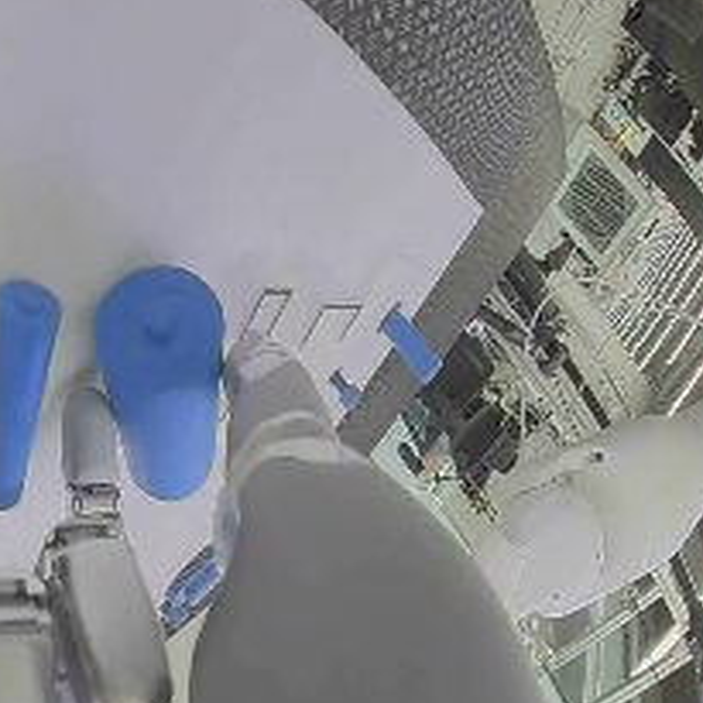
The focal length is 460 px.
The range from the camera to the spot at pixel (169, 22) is 8.9 cm.
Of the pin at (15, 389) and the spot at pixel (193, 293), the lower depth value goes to the pin at (15, 389).
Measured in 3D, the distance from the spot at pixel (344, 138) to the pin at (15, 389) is 13.0 cm.
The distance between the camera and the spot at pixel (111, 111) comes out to 8.8 cm.
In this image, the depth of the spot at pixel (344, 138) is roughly 16.9 cm.
